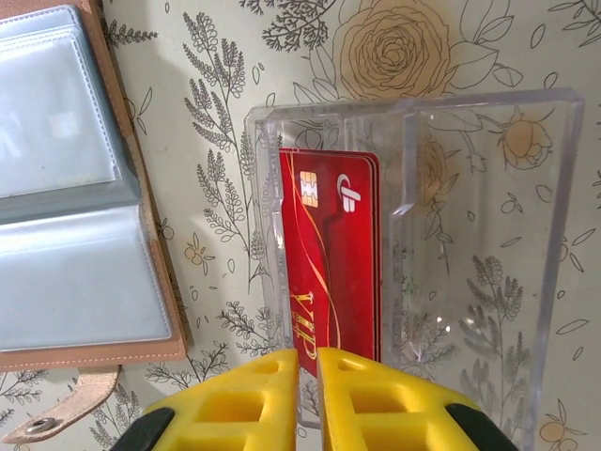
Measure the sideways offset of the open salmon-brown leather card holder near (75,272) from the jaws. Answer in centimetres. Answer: 9.8 to the left
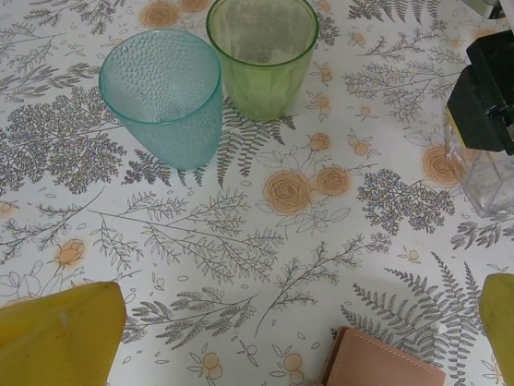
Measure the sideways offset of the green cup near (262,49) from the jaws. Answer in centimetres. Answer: 3.2 to the left
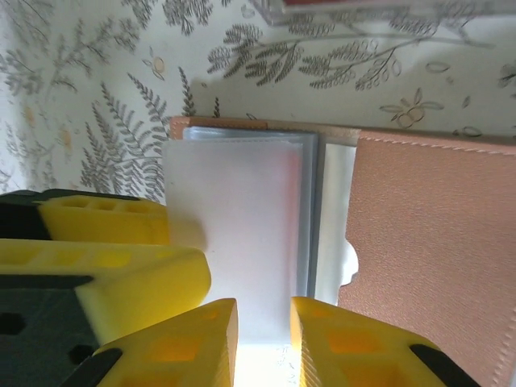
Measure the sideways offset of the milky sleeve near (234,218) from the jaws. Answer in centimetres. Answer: 1.1 to the left
